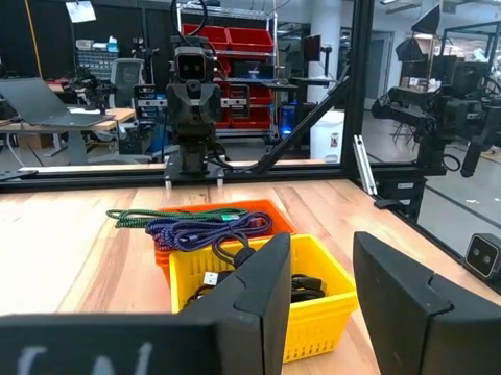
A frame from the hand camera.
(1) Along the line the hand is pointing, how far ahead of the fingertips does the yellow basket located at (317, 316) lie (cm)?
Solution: The along-axis distance from the fingertips to the yellow basket located at (317, 316) works out to 12.6 cm.
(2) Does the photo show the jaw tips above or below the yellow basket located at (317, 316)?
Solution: In the photo, the jaw tips are above the yellow basket located at (317, 316).
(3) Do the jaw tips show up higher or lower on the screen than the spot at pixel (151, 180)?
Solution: The jaw tips are lower in the photo.
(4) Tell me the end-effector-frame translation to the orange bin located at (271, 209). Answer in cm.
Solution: The TCP reaches the orange bin located at (271, 209) after a tool-frame translation of 4.2 cm to the left, 12.7 cm down and 32.9 cm forward.
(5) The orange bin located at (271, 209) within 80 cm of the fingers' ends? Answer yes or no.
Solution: yes
